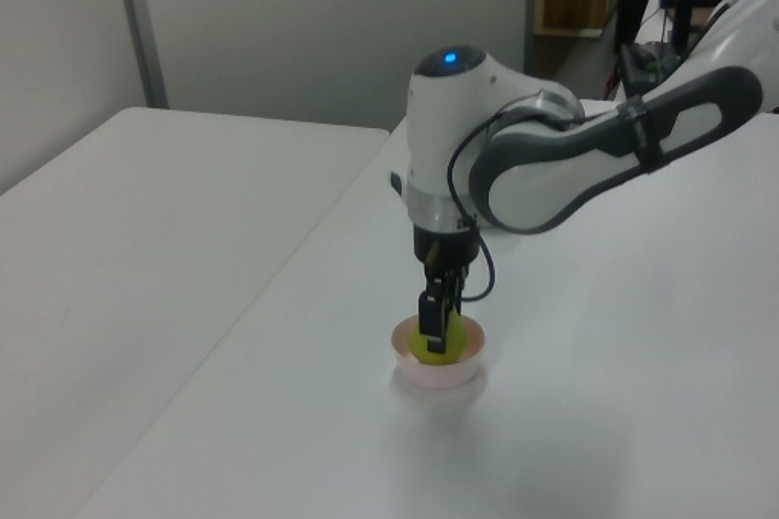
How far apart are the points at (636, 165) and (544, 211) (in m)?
0.087
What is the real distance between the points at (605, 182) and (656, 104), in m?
0.078
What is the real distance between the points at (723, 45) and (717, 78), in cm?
3.4
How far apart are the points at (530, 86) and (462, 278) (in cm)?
25.9
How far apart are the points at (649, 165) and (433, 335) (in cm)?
32.8
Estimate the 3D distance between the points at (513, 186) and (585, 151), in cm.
6.8
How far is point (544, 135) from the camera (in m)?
0.832
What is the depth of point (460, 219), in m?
0.969
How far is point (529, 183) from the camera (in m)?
0.824
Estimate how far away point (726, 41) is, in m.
0.778
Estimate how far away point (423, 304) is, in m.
1.017
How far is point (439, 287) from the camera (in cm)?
103.1
